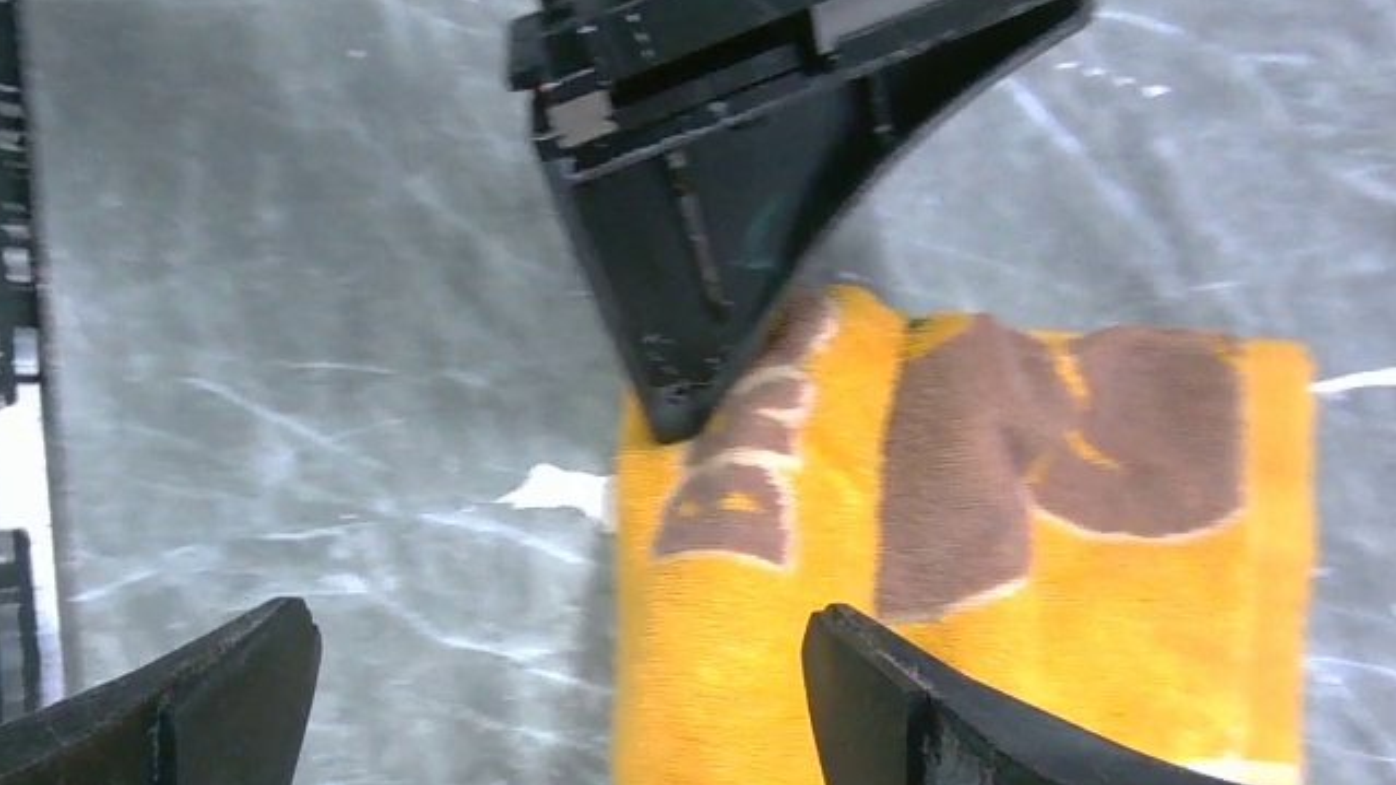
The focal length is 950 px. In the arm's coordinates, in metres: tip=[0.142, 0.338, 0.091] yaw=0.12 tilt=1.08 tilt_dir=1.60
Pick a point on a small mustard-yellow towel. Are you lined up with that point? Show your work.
Small mustard-yellow towel: at (960, 473)
Where the gripper would land, going straight down: (512, 652)
Gap right in the picture ≈ 0.102 m
Gap up in the picture ≈ 0.041 m
Picture right, in the arm's axes = (cos(yaw), sin(yaw)) = (cos(0.12), sin(0.12)) = (0.993, 0.120)
Picture up, in the arm's axes = (-sin(yaw), cos(yaw)) = (-0.120, 0.993)
Move = gap right × picture right + gap up × picture up = 0.102 × (0.993, 0.120) + 0.041 × (-0.120, 0.993) = (0.096, 0.053) m
Target = tip + move = (0.142, 0.338) + (0.096, 0.053) = (0.238, 0.391) m
Length of the move = √(0.096² + 0.053²) = 0.110 m
Lined up (within 0.02 m)? 0.110 ≥ 0.02, so no
